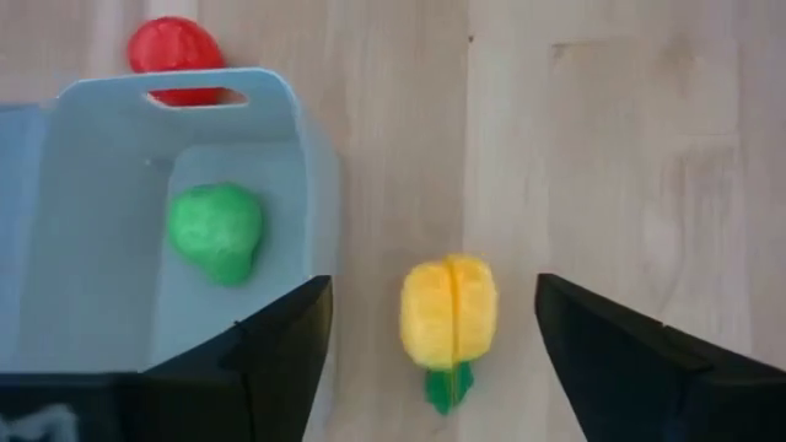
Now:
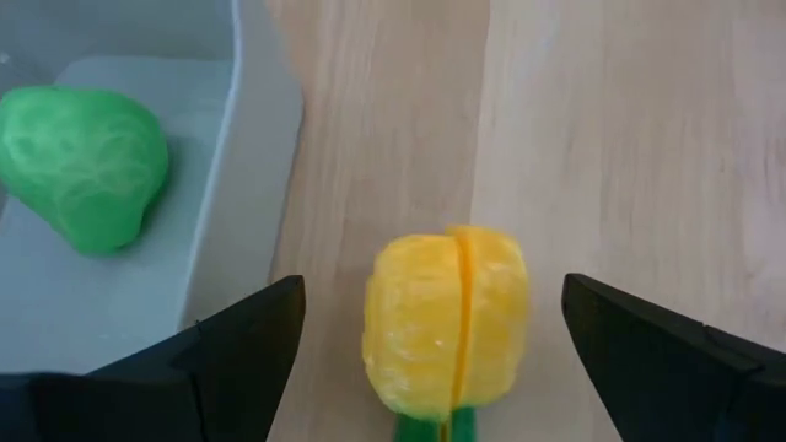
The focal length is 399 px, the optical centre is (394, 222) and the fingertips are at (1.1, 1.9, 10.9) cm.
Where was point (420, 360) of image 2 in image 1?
[433, 338]
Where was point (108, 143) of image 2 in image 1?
[234, 223]
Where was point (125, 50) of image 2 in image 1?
[219, 142]
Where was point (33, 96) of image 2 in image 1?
[187, 203]
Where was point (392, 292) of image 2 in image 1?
[413, 302]
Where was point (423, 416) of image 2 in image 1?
[438, 369]
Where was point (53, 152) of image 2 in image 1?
[208, 236]
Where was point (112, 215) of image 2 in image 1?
[237, 262]
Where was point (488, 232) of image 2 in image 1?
[467, 261]
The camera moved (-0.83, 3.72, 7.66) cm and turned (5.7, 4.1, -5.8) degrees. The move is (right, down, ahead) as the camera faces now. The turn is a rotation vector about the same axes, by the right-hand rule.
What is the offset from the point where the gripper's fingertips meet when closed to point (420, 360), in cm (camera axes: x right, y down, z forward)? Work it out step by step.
Same point in image 1: (433, 338)
Lens distortion: small
Corrected for the turn = (433, 338) rotated by (-5.7, -4.1, 5.8) degrees = (391, 384)
Parallax in x = 391 - 420 = -29 px
Pixels from centre = 391 - 394 = -3 px
Depth = (focal length * move right - pixels from centre * move ahead) / parallax = (399 * (-0.83) - (-3) * 7.66) / (-29) = (-331.17 - (-22.98)) / (-29) = -308.19 / (-29) = 10.6 cm
Right of the camera = (x - centre x) * depth / focal length = (420 - 394) * 10.6 / 399 = 0.7 cm
Down from the camera = (y - centre y) * depth / focal length = (360 - 222) * 10.6 / 399 = 3.7 cm
From the fingertips = (right, down, depth) - fingertips = (0.7, 3.7, 10.6) - (1.1, 1.9, 10.9) = (-0.4, 1.8, -0.3) cm
Between the fingers? maybe
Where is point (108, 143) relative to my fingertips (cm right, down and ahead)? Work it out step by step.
Same point in image 1: (234, 223)
Lens distortion: small
Corrected for the turn = (234, 223) rotated by (-5.7, -4.1, 5.8) degrees = (198, 245)
Parallax in y = 245 - 143 = 102 px
Pixels from centre = 245 - 222 = 23 px
Depth = (focal length * move down - pixels from centre * move ahead) / parallax = (399 * 3.72 - 23 * 7.66) / 102 = (1484.28 - 176.18) / 102 = 1308.1 / 102 = 12.8 cm
Right of the camera = (x - centre x) * depth / focal length = (108 - 394) * 12.8 / 399 = -9.2 cm
Down from the camera = (y - centre y) * depth / focal length = (143 - 222) * 12.8 / 399 = -2.5 cm
From the fingertips = (right, down, depth) - fingertips = (-9.2, -2.5, 12.8) - (1.1, 1.9, 10.9) = (-10.3, -4.4, 1.9) cm
Between the fingers? no
